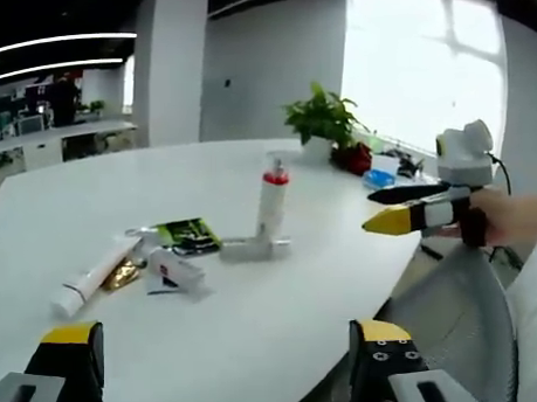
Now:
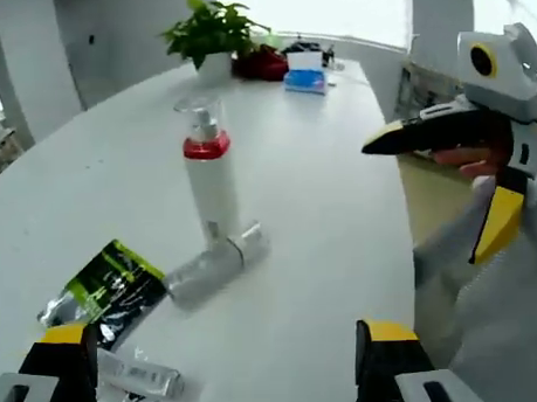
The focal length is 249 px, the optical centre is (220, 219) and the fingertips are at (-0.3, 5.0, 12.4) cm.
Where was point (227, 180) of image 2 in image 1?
[280, 201]
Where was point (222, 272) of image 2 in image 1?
[256, 251]
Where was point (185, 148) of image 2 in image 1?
[264, 177]
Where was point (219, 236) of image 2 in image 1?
[264, 232]
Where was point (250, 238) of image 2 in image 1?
[282, 244]
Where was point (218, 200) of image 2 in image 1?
[270, 211]
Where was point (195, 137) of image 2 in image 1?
[270, 172]
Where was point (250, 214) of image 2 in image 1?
[288, 232]
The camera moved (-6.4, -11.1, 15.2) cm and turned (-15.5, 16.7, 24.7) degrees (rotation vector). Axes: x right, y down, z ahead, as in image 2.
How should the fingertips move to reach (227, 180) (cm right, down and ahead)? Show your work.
Match in image 1: (280, 201)
Lens distortion: small
Without the rotation = (280, 201) rotated by (15.5, -16.7, -24.7) degrees = (181, 124)
Parallax in y = 124 − 180 = -56 px
Pixels from centre = 124 − 219 = -95 px
Depth = (focal length × move down − pixels from centre × move ahead) ÷ parallax = (249 × (-11.1) − (-95) × 15.2) ÷ (-56) = (-2763.9 − (-1444)) ÷ (-56) = -1319.9 ÷ (-56) = 23.6 cm
Right of the camera = (x − centre x) × depth ÷ focal length = (227 − 220) × 23.6 ÷ 249 = 0.7 cm
Down from the camera = (y − centre y) × depth ÷ focal length = (180 − 219) × 23.6 ÷ 249 = -3.7 cm
Offset = (right, down, depth) − fingertips = (0.7, -3.7, 23.6) − (-0.3, 5.0, 12.4) = (1.0, -8.7, 11.2) cm
Would closing now pinch that exact spot? no
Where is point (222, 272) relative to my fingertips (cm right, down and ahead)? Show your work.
Match in image 1: (256, 251)
Lens distortion: small
Without the rotation = (256, 251) rotated by (15.5, -16.7, -24.7) degrees = (180, 182)
Parallax in y = 182 − 272 = -90 px
Pixels from centre = 182 − 219 = -37 px
Depth = (focal length × move down − pixels from centre × move ahead) ÷ parallax = (249 × (-11.1) − (-37) × 15.2) ÷ (-90) = (-2763.9 − (-562.4)) ÷ (-90) = -2201.5 ÷ (-90) = 24.5 cm
Right of the camera = (x − centre x) × depth ÷ focal length = (222 − 220) × 24.5 ÷ 249 = 0.2 cm
Down from the camera = (y − centre y) × depth ÷ focal length = (272 − 219) × 24.5 ÷ 249 = 5.2 cm
Offset = (right, down, depth) − fingertips = (0.2, 5.2, 24.5) − (-0.3, 5.0, 12.4) = (0.5, 0.2, 12.1) cm
Would closing now pinch that exact spot? no
